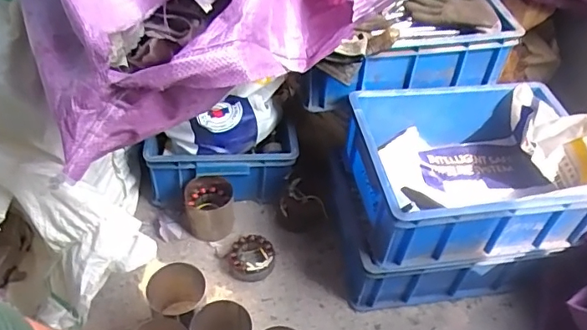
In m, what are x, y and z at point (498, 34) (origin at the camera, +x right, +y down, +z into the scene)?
(0.368, -0.234, 0.906)

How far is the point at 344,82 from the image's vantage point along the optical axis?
2.839 feet

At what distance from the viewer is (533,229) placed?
32.99 inches

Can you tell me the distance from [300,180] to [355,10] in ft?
1.357

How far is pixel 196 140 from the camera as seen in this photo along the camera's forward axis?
97.2 cm

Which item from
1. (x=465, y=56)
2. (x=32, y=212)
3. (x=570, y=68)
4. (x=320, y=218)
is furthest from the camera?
(x=570, y=68)

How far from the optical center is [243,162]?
991 mm

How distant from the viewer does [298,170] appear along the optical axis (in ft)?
3.373

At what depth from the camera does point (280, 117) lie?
1022mm

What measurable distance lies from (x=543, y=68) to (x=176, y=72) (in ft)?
3.412

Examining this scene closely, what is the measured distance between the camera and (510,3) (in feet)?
3.597

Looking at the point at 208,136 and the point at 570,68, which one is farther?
the point at 570,68

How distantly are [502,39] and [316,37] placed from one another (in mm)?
368

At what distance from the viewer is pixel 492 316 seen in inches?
37.10

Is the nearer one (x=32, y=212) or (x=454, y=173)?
(x=32, y=212)

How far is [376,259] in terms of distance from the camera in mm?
825

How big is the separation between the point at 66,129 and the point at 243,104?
50.9 cm

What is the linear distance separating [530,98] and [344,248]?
45.8 centimetres

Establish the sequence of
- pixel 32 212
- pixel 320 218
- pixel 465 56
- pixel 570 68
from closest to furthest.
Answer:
pixel 32 212 < pixel 465 56 < pixel 320 218 < pixel 570 68

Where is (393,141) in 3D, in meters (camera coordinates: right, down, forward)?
(0.195, -0.046, 0.993)

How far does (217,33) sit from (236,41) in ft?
0.060

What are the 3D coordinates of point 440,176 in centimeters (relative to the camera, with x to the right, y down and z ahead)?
(27.8, 2.2, 96.2)

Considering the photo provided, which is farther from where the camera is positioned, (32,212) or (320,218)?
(320,218)
